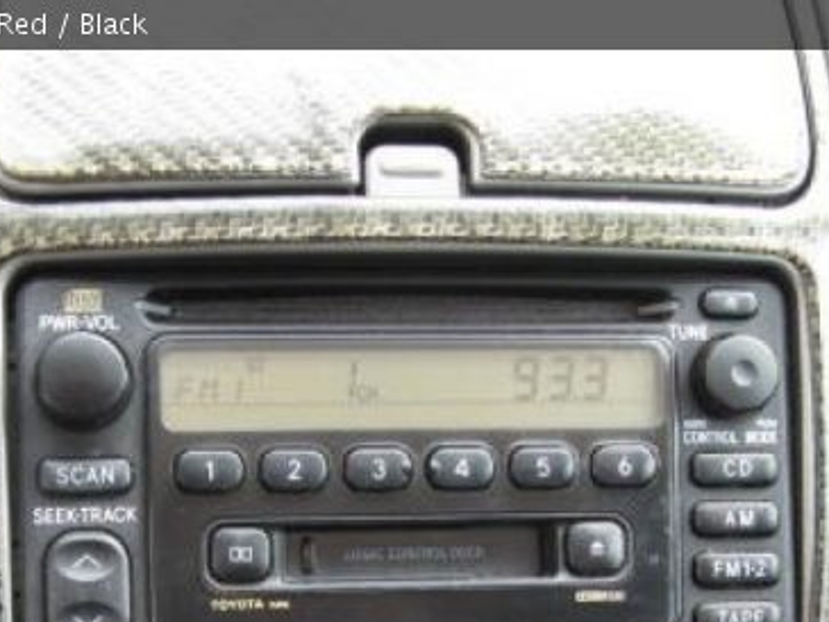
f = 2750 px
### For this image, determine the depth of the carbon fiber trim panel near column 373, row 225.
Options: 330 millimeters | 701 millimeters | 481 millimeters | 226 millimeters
701 millimeters

